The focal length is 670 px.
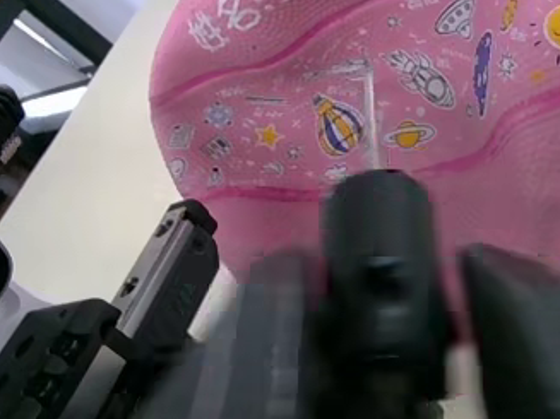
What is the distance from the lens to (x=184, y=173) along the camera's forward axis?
253mm

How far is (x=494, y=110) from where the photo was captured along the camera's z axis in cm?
18.1

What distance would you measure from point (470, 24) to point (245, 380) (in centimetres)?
16.0

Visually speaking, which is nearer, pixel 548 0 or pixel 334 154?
pixel 548 0

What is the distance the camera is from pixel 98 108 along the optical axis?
0.69 meters

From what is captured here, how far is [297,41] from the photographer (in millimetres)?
231

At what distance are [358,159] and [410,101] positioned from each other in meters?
0.03

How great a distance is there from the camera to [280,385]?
6.8 cm

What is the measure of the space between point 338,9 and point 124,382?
5.35 inches

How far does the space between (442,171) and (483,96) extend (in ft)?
0.11

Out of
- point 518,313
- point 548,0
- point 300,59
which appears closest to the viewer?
point 518,313

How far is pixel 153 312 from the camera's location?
0.532ft

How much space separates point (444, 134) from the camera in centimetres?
21.6

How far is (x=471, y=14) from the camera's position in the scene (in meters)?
0.20

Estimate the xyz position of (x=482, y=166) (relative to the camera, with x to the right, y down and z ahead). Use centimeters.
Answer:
(6.1, -1.3, 19.8)

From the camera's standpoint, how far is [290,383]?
0.07m

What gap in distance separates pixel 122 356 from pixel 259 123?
4.89 inches

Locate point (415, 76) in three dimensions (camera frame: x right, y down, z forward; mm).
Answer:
(45, -44, 219)

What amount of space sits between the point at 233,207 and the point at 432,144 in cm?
7.5

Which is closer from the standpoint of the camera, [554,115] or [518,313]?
[518,313]

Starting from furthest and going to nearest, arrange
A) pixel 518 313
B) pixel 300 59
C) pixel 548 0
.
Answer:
pixel 300 59 > pixel 548 0 > pixel 518 313

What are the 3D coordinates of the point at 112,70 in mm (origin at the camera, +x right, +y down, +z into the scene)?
(-178, -148, 730)
